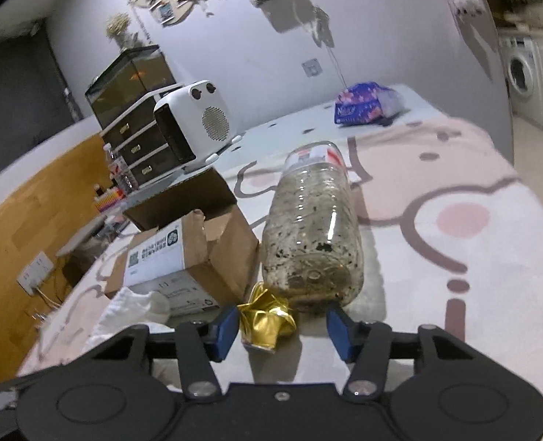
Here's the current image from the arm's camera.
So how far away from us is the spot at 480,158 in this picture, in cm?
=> around 22.3 centimetres
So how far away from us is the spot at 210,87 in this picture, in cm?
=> around 73.7 centimetres
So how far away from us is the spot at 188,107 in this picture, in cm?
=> around 67.4 centimetres
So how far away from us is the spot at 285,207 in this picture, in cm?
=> around 17.6 centimetres
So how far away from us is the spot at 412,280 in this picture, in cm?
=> around 15.5 centimetres
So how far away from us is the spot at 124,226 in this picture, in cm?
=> around 81.7 centimetres
